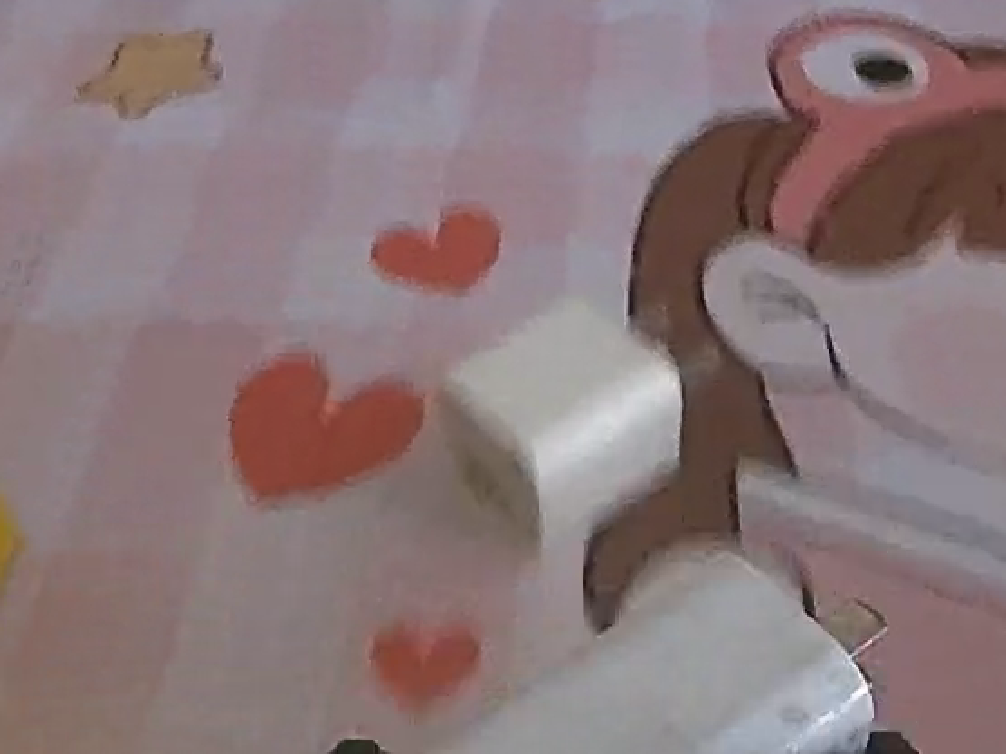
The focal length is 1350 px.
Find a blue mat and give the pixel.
I can't tell, because I don't see any blue mat.
Can the camera see the pink cartoon mat right now? Write 1 for yes and 0 for no.
1
